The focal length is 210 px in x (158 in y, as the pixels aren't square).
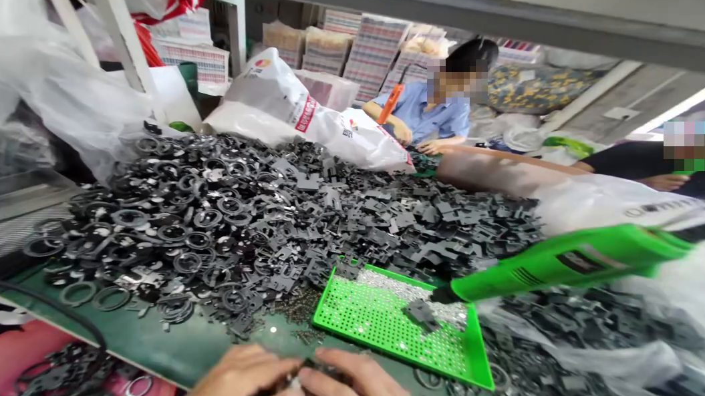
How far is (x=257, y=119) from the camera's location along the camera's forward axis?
19.38 inches

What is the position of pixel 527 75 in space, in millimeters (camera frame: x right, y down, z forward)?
(1265, -1216, 1985)

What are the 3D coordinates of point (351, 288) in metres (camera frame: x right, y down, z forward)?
(-0.005, 0.209, 0.367)

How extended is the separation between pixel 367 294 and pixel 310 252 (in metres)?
0.140

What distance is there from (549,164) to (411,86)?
87.0cm

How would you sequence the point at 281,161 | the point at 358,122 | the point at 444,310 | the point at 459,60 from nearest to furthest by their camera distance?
the point at 444,310 < the point at 281,161 < the point at 358,122 < the point at 459,60

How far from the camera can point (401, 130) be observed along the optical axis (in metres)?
1.016

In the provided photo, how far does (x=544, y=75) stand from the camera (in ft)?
6.231

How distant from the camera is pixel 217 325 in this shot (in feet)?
0.821

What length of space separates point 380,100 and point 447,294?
1.091m

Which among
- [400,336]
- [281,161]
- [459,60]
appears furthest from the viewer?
[459,60]

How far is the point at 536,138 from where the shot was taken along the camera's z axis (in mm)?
2205

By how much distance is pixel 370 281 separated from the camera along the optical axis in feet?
1.278

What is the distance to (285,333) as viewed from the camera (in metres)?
0.279

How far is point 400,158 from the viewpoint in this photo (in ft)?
2.387

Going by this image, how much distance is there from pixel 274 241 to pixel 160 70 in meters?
0.528

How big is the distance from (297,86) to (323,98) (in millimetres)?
1581

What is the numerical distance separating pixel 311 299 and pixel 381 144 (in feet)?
1.927

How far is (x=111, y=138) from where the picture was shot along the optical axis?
0.896 ft

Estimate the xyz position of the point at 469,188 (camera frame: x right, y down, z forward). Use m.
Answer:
(0.312, -0.034, 0.680)

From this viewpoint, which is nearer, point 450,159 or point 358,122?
point 450,159

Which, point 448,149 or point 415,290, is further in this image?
point 448,149
